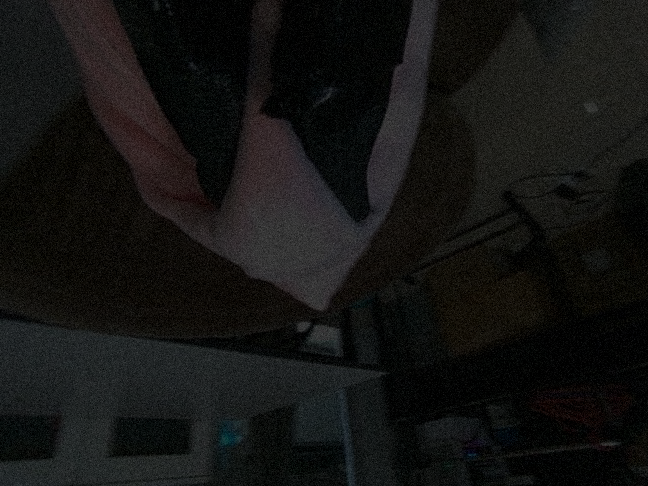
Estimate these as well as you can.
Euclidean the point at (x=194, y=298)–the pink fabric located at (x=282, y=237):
0.54 m.
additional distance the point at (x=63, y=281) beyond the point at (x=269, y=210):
0.42 m.
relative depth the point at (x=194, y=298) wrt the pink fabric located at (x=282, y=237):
0.51 m.
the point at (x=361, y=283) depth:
0.65 m.
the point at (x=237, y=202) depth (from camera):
0.06 m.
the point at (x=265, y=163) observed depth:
0.06 m.
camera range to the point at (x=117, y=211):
0.50 m.
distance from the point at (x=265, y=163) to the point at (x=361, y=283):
0.60 m.
